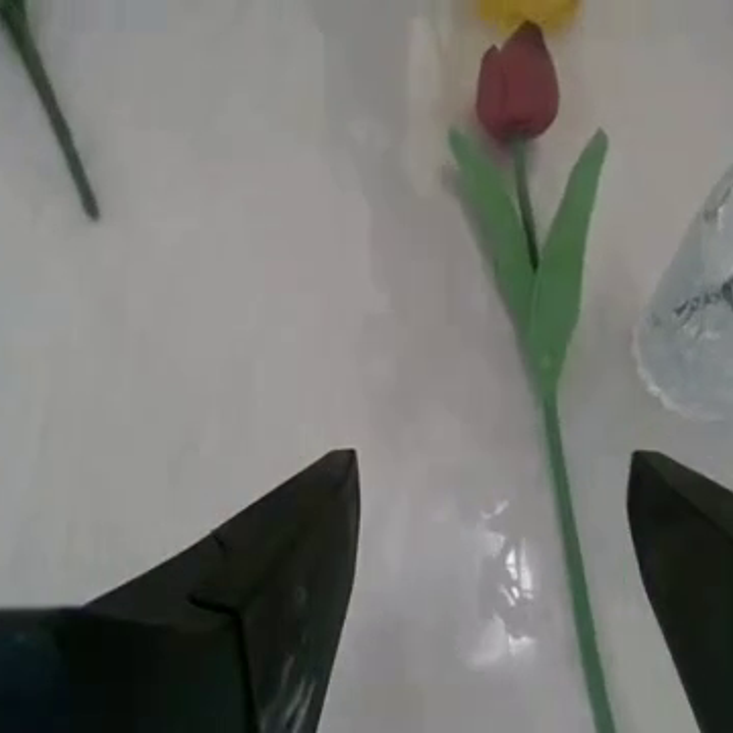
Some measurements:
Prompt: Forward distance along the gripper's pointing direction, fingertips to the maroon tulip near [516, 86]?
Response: 19.8 centimeters

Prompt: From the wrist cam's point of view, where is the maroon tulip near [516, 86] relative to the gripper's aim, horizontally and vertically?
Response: right: 2.2 centimeters, then up: 7.0 centimeters

